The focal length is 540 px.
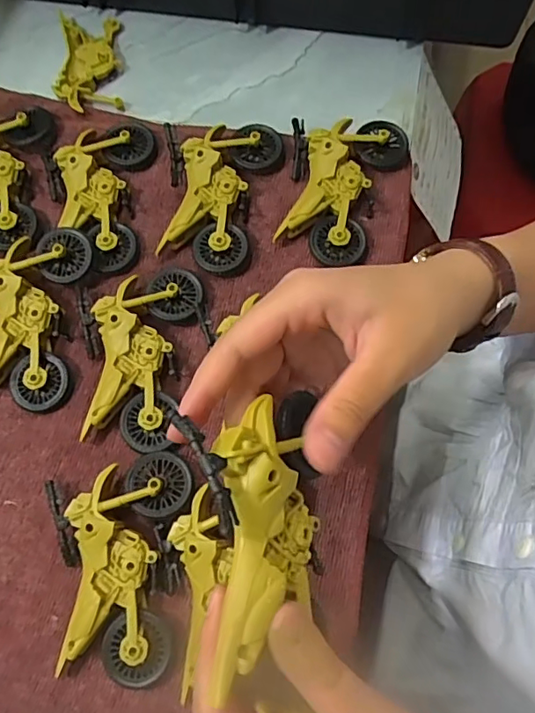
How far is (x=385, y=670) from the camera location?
1.243 ft

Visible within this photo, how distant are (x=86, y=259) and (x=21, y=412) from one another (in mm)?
105

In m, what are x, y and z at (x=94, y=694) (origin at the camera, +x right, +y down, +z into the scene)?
(-0.090, 0.176, 0.278)

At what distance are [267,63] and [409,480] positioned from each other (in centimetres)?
34.0

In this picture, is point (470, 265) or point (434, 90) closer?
point (470, 265)

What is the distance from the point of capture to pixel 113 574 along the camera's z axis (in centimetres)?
28.5

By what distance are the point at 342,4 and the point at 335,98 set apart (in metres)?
0.065

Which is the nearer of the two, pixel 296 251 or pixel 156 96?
pixel 296 251

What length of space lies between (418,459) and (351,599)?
0.440 ft

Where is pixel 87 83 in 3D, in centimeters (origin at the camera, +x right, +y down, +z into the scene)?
(-13.7, -20.7, 41.8)

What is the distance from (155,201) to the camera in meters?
0.383

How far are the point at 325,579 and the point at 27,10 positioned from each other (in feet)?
1.610

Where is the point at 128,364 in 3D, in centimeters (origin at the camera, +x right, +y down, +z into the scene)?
(-8.4, 0.5, 32.7)

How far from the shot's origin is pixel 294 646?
0.596 ft

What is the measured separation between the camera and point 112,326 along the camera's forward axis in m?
0.330

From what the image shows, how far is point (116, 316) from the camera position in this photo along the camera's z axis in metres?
0.331

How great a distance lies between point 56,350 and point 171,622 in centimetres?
17.8

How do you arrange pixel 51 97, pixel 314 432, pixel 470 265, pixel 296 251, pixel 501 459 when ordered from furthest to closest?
1. pixel 51 97
2. pixel 296 251
3. pixel 501 459
4. pixel 470 265
5. pixel 314 432

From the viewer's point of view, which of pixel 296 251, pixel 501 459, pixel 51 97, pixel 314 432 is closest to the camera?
pixel 314 432

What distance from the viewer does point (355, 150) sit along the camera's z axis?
0.380m

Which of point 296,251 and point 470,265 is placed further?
point 296,251

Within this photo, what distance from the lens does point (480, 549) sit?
300 mm

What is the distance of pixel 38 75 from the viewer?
1.397ft
